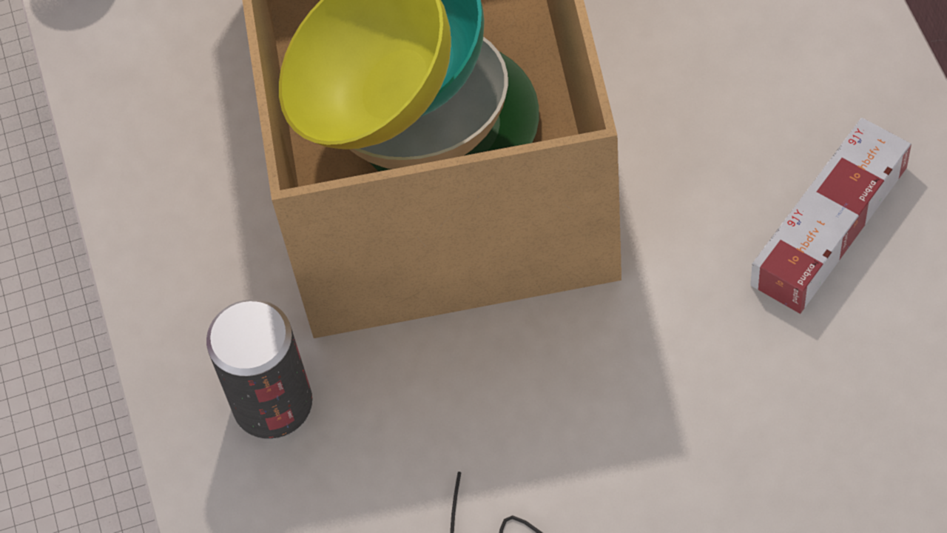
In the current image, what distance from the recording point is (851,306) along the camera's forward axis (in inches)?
67.92

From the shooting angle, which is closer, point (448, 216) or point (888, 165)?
point (448, 216)

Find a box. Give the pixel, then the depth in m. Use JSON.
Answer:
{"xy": [830, 215], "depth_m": 1.723}

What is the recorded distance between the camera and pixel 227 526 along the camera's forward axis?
1.67 meters

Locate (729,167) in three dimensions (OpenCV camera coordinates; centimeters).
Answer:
(21.9, -8.4, 179.9)

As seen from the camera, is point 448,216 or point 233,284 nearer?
point 448,216

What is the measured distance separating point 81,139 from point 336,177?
23.4 centimetres

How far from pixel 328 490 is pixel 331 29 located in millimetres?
373

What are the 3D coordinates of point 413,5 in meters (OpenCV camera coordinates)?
(-0.048, -0.209, 1.691)

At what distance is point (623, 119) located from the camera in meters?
1.83

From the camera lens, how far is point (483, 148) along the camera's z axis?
5.969ft

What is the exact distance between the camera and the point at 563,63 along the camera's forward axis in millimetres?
1842

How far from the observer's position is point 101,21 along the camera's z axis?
6.322ft

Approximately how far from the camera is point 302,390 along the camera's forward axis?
1675 millimetres

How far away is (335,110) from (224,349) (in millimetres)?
225

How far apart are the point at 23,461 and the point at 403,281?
3.503ft

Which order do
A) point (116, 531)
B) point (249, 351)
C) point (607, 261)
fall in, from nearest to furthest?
point (249, 351)
point (607, 261)
point (116, 531)

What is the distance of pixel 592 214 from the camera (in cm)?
165.4
